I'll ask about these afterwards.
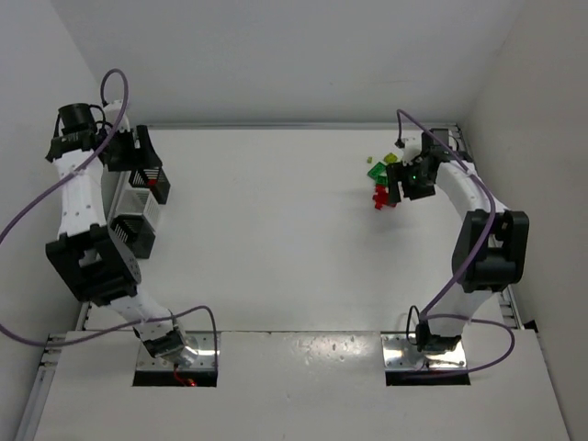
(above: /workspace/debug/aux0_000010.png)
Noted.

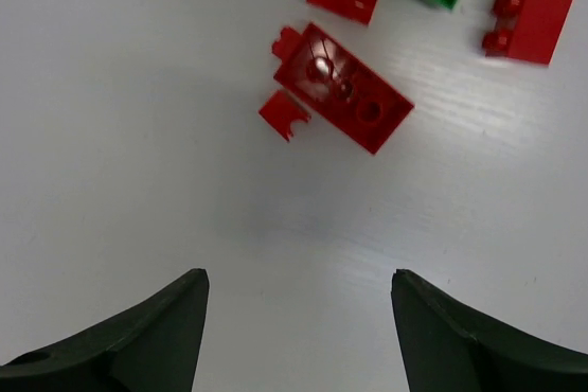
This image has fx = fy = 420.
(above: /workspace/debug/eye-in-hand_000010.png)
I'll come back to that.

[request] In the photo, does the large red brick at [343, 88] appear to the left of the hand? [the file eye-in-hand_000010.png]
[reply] no
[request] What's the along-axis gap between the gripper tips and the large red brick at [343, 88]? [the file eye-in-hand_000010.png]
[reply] 9.9 centimeters
